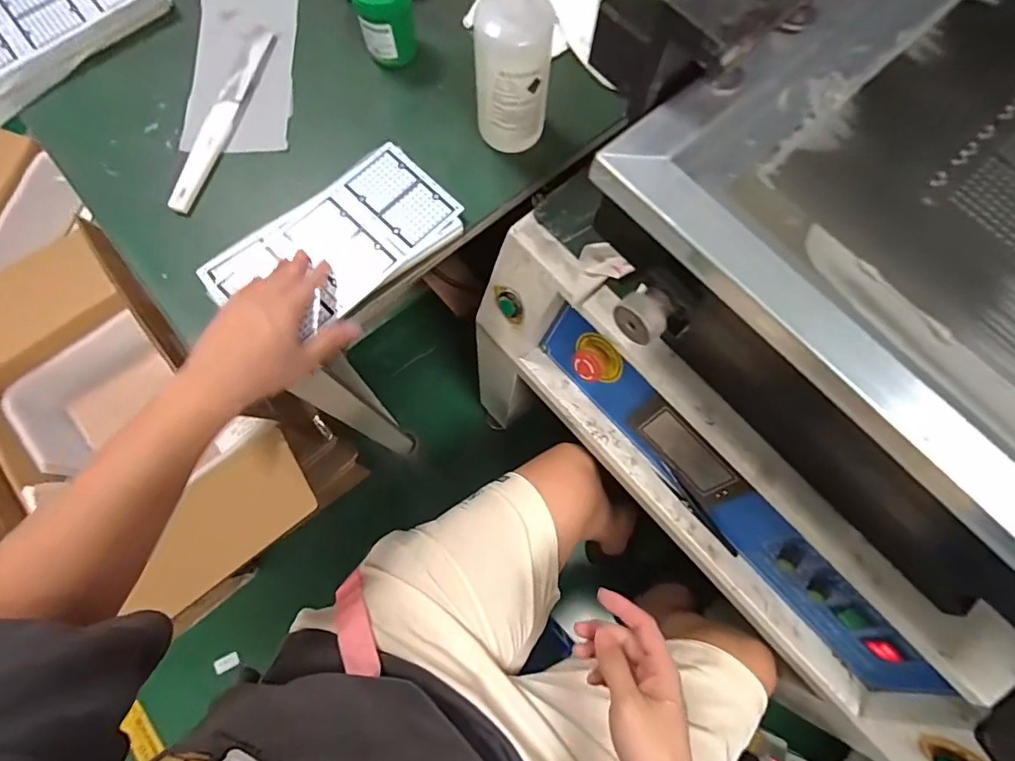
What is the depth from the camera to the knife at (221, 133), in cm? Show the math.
Edges: (269, 31), (173, 211)
True size parallel to the image plane ≈ 22.7 cm
Size in the image = √((269 − 173)² + (211 − 31)²) = 204 px
Focal length ≈ 500 px
Distance from the camera = focal length × true size / size in the image = 500 × 22.7 / 204 = 55.6 cm
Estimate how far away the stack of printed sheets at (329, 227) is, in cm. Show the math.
Edges: (217, 305), (422, 169)
True size parallel to the image plane ≈ 25.3 cm
Size in the image = √((422 − 217)² + (305 − 169)²) = 246 px
Distance from the camera = focal length × true size / size in the image = 500 × 25.3 / 246 = 51.4 cm
